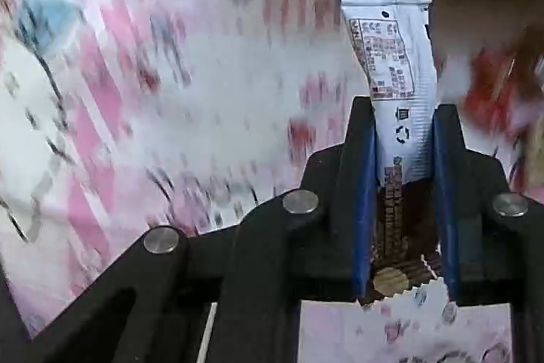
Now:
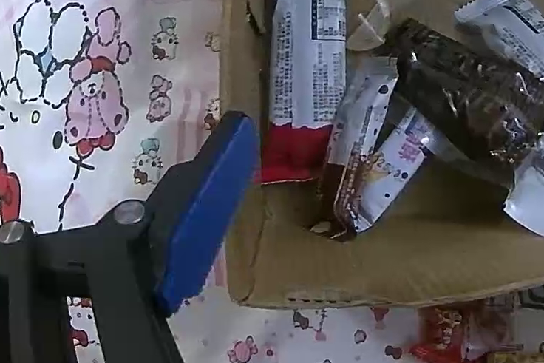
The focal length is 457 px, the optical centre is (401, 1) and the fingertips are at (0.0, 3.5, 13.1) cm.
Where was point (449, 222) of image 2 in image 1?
out of view
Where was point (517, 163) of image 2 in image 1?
out of view
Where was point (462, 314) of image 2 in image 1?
[510, 74]
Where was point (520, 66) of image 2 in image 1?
out of view
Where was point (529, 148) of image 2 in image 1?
out of view
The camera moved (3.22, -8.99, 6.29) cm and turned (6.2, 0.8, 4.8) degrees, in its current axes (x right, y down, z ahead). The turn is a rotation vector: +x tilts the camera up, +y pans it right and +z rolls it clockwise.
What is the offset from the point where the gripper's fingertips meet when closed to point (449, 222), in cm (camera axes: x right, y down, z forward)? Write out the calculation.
Same point in image 1: out of view, so can't triangulate
Depth ≈ 19.5 cm
Right of the camera ≈ 2.2 cm
Down from the camera ≈ 10.4 cm
From the fingertips = (right, down, depth) - fingertips = (2.2, 10.4, 19.5) - (0.0, 3.5, 13.1) = (2.2, 6.9, 6.4) cm
Between the fingers? no
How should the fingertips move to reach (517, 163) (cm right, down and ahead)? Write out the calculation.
Same point in image 1: out of view, so can't triangulate
Depth ≈ 18.6 cm
Right of the camera ≈ 5.1 cm
Down from the camera ≈ 7.1 cm
From the fingertips = (right, down, depth) - fingertips = (5.1, 7.1, 18.6) - (0.0, 3.5, 13.1) = (5.1, 3.6, 5.5) cm
Between the fingers? no
